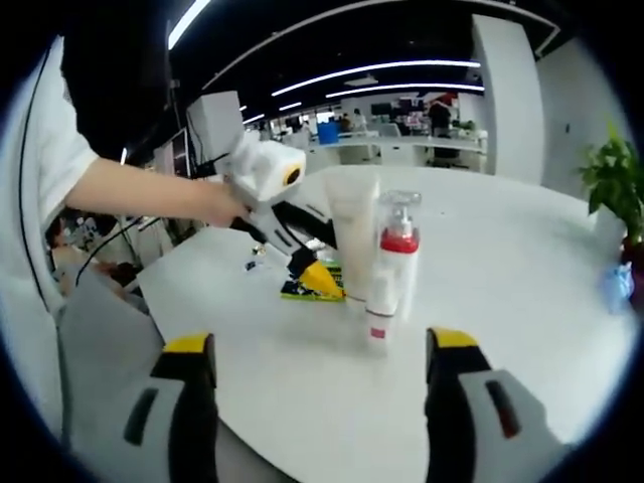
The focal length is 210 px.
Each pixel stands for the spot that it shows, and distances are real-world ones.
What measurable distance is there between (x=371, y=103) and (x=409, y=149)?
4016 mm

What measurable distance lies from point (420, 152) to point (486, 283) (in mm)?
2630

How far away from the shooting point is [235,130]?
4.109 meters

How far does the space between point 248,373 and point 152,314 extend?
28.2 centimetres

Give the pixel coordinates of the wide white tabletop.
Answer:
(522,302)

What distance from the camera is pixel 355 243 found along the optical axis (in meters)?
0.216

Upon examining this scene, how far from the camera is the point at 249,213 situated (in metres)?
0.226

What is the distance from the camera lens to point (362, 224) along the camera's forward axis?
204mm

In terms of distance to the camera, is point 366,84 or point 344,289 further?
point 366,84

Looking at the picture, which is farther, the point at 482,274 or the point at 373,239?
the point at 482,274

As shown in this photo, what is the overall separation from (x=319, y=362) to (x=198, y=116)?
5.131 meters

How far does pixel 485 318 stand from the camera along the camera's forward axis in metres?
0.207

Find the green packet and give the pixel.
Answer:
[307, 287]

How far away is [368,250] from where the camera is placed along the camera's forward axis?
8.52 inches

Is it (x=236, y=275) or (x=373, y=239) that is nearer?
(x=373, y=239)

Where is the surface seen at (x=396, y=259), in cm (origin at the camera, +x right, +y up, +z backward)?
(7.2, -1.8, -18.8)

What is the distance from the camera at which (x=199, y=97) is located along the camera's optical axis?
325.5cm

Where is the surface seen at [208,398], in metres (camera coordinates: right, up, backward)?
(-0.044, -0.063, -0.057)

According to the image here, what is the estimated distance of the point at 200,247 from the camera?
21.83 inches
